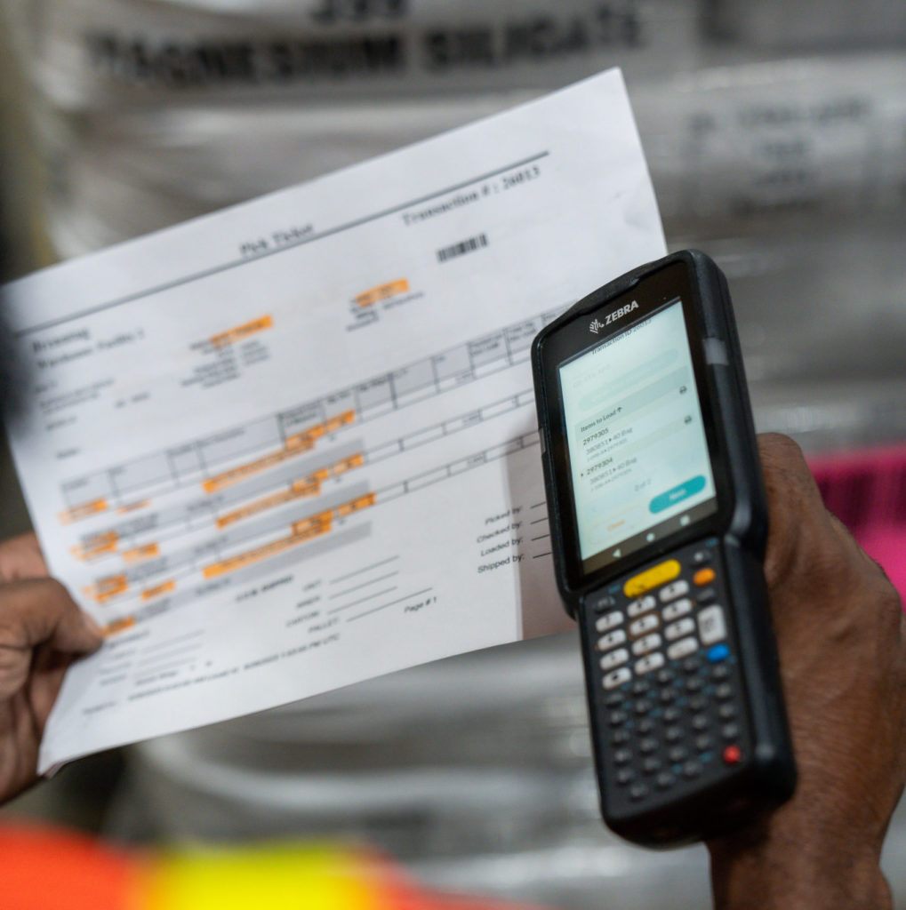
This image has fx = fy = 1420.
Give me the range from the camera to the scanner keypad at <669, 678>. In millimetres, please. 472 mm
What is the distance between the yellow scan button at <651, 578> and the scanner keypad at <669, 678>, measured point to point? In millimetres, please. 38 mm
Estimate the camera's range to the handheld barcode scanner at <664, 551>. In millimetres, please. 493 mm
Depth of point <838, 159> from the viewer? In millimetres, please. 658 mm
How far apart, point to point, are the handheld barcode scanner at <664, 551> and point <494, 325>? In millimetres, please. 138 mm
what is distance of the yellow scan button at <651, 578> to the camera
In millimetres, please. 492 mm
Check whether the distance from the camera to point <757, 288> exceeds 2000 mm. No
